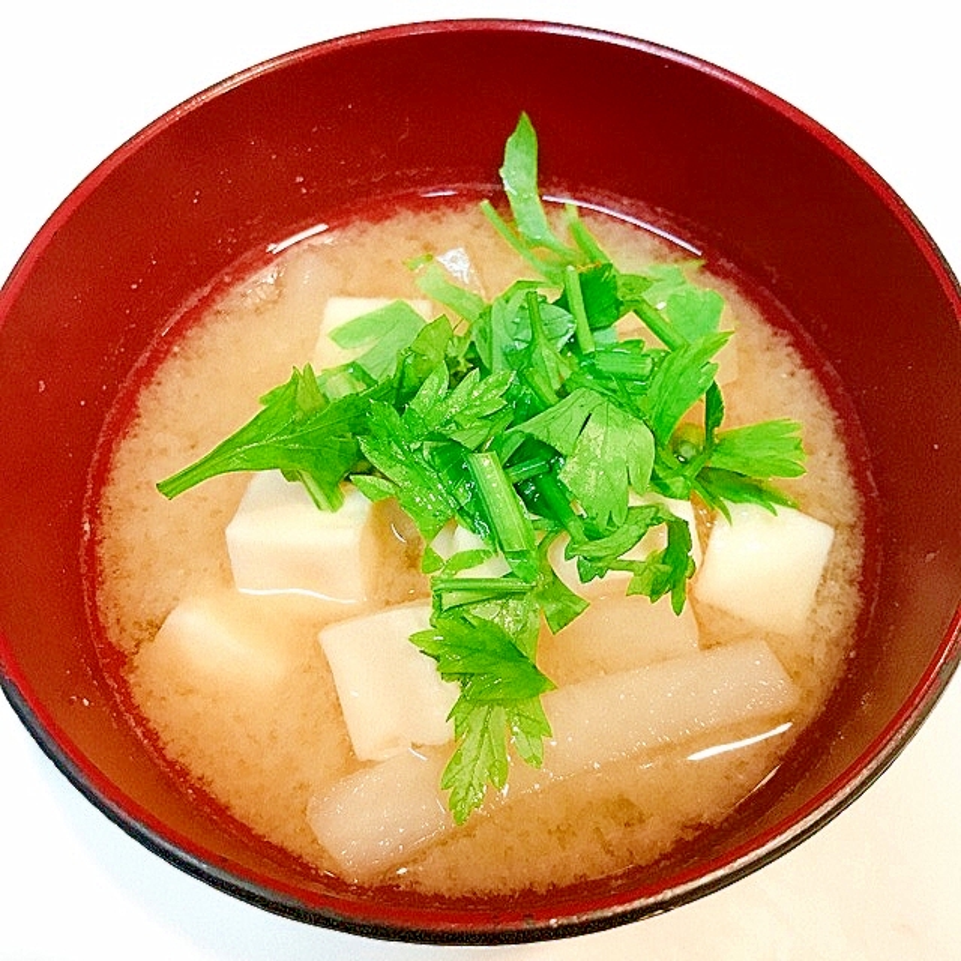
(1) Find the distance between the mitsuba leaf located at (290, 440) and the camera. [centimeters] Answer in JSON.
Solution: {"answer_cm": 17.4}
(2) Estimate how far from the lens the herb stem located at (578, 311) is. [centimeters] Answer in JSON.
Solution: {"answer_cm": 18.2}
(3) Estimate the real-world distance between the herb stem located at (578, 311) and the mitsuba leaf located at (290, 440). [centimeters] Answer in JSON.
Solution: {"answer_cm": 3.6}
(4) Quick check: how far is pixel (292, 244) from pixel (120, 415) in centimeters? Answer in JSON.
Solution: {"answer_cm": 3.3}
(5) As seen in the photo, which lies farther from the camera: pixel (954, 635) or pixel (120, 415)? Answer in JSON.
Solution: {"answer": "pixel (120, 415)"}
